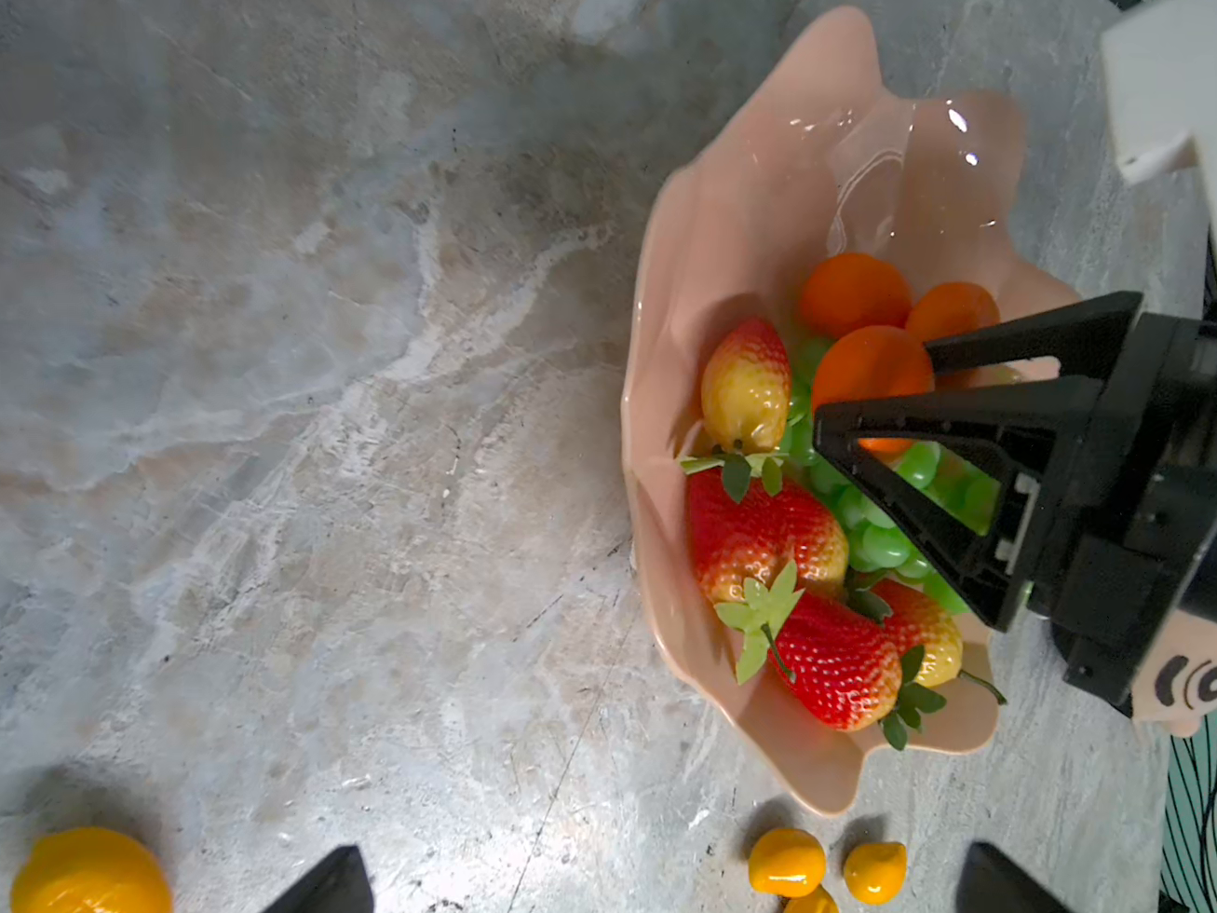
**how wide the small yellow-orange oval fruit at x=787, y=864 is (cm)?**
~3.5 cm

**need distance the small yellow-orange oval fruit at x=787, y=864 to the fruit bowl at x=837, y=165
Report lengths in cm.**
~26.9 cm

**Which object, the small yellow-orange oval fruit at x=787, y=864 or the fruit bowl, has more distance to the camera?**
the small yellow-orange oval fruit

